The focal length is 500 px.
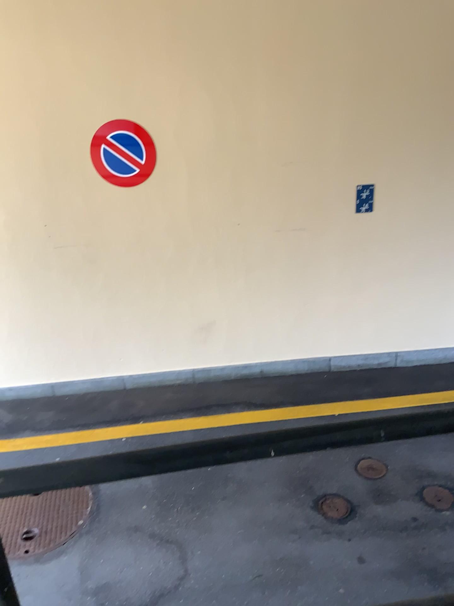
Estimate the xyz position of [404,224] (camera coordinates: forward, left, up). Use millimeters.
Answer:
(4227, -1496, 599)

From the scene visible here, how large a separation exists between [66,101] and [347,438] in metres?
3.63

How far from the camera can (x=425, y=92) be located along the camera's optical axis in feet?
12.7

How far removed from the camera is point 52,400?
4.36m

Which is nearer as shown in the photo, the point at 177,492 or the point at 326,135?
the point at 177,492

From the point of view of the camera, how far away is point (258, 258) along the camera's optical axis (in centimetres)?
426

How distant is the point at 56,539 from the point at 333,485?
68.4 inches

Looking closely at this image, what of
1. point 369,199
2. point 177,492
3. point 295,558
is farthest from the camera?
point 369,199

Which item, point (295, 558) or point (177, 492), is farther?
point (177, 492)

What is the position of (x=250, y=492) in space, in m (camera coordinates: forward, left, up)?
(3.25, -0.16, -1.26)

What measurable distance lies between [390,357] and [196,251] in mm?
2001

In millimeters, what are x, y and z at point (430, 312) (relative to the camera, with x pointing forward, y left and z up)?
(4512, -1830, -144)

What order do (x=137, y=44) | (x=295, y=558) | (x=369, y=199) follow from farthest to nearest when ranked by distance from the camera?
(x=369, y=199)
(x=137, y=44)
(x=295, y=558)

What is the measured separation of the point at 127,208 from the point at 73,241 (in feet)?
1.73

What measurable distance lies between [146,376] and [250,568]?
2.14 metres

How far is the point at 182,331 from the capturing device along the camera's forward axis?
14.6 ft

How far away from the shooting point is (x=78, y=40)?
3576 mm

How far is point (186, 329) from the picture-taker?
4.44 m

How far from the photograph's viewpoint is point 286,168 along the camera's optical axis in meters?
4.00

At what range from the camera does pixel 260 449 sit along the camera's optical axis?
796mm

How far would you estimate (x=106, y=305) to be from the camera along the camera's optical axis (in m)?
4.31

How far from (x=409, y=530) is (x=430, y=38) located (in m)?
3.39

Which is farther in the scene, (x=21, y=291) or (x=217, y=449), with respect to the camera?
(x=21, y=291)
